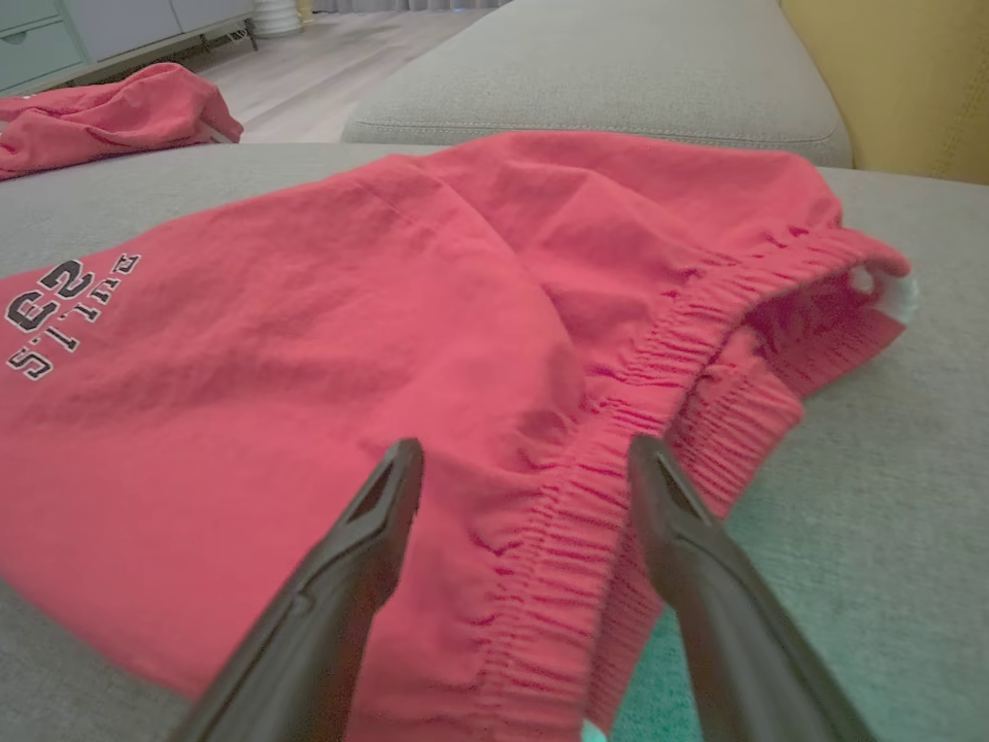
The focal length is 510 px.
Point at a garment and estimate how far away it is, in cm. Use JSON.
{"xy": [522, 297], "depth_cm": 14.4}
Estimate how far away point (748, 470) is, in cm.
11.8
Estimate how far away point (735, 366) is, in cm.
12.3
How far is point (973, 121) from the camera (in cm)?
37.3
